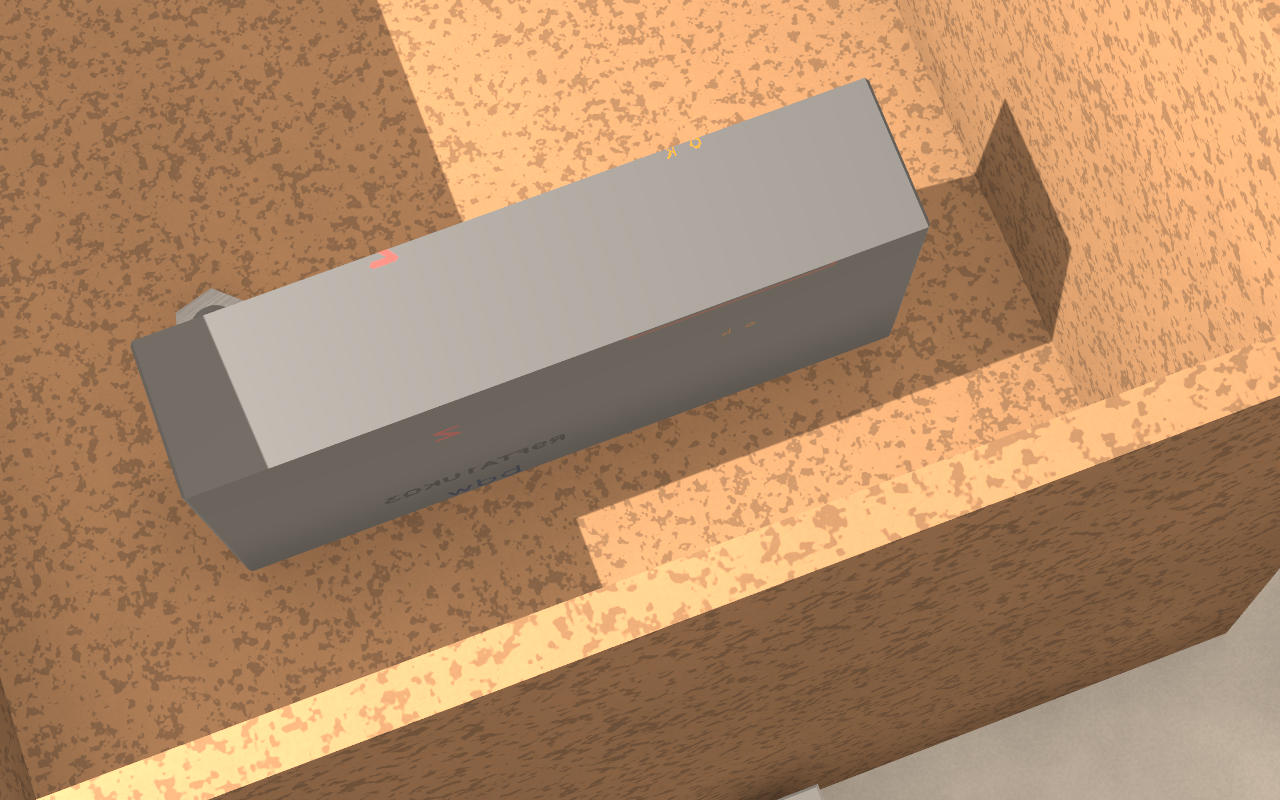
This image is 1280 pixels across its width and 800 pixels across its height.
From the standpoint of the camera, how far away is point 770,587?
0.384 metres

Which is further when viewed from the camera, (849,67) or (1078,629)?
(849,67)

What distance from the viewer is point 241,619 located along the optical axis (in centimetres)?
60.9

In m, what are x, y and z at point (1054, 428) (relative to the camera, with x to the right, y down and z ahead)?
(0.067, 0.005, 0.391)

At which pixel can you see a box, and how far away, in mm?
(537, 327), 534 mm

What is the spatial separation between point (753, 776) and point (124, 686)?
6.60 inches

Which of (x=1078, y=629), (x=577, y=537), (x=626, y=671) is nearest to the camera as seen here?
(x=626, y=671)

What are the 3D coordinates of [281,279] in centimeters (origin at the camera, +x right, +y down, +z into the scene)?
(-9.5, -3.2, 63.9)

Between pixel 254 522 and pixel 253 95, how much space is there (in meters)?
0.144

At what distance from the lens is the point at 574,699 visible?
1.330 ft

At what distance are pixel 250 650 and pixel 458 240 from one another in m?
0.133

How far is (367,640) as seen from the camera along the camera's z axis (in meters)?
0.606

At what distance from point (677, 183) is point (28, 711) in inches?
8.42

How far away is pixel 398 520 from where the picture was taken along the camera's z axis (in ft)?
2.021

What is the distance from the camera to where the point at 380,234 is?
2.107 ft

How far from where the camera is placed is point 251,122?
654 mm

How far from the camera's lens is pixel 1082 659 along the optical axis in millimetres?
558

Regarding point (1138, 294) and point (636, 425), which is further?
point (636, 425)
